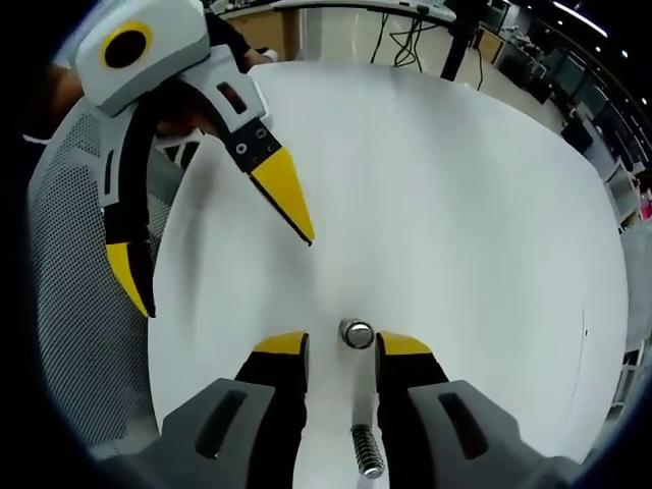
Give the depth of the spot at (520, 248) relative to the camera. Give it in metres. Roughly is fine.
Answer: It's 0.18 m away.
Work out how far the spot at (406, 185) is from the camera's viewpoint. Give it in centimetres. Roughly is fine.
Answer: 20 cm or so.
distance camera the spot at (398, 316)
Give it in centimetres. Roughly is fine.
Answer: I'd estimate 15 cm.
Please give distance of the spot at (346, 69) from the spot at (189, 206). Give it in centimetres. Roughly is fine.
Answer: They're about 33 cm apart.
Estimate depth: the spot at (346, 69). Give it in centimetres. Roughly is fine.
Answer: About 29 cm.
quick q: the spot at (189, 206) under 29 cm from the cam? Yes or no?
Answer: yes
